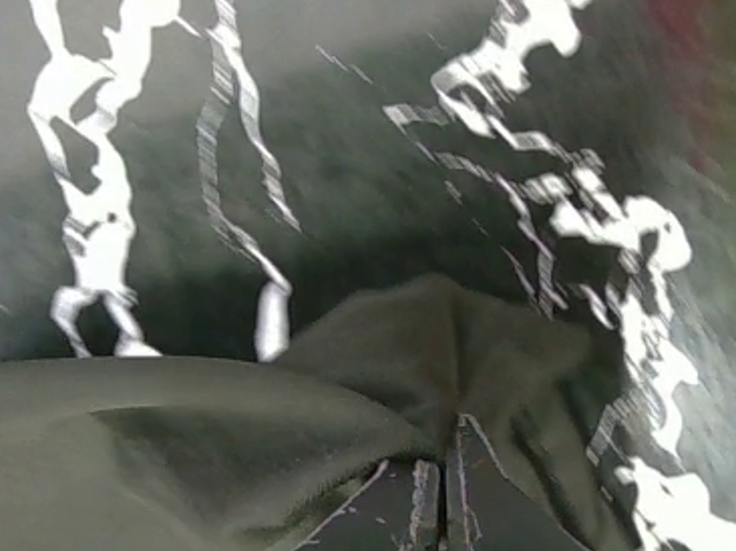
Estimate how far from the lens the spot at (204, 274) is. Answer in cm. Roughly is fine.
21

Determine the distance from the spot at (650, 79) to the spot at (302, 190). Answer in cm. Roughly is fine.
9

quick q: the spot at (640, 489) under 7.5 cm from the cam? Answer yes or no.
No

